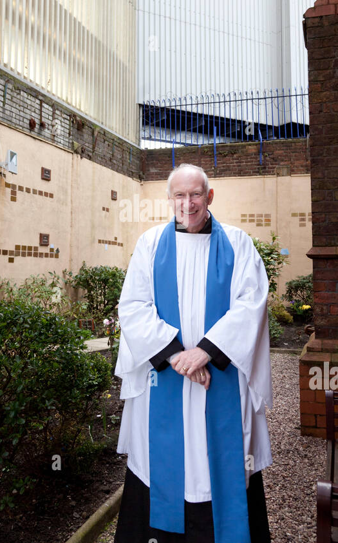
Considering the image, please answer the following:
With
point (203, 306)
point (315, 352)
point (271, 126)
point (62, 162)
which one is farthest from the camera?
point (271, 126)

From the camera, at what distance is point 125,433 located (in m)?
2.72

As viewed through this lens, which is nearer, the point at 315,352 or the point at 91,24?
the point at 315,352

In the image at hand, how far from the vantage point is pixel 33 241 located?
949 centimetres

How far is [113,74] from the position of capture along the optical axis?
13.3 m

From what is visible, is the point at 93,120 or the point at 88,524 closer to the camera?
the point at 88,524

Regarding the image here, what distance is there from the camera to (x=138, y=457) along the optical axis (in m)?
2.61

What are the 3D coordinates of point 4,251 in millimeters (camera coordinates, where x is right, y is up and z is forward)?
(-2893, 354, 8652)

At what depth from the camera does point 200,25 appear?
53.5ft

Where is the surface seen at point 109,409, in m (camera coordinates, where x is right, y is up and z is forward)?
(-0.63, -1.43, 5.28)

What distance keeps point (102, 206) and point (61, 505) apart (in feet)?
31.6

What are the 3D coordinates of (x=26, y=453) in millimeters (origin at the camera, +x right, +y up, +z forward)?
(-979, -1237, 3459)

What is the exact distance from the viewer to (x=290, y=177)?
1315cm

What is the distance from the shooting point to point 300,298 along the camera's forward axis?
39.9 ft

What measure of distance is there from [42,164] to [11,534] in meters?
7.96

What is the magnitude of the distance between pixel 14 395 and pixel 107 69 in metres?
12.0

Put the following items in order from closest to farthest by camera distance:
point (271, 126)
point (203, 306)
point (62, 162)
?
point (203, 306) < point (62, 162) < point (271, 126)

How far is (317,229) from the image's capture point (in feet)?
14.5

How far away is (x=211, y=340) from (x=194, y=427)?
1.42 ft

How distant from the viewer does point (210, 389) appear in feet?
8.20

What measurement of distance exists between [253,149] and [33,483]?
12084 millimetres

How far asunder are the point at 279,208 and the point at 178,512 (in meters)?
11.4

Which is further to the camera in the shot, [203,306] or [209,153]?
[209,153]
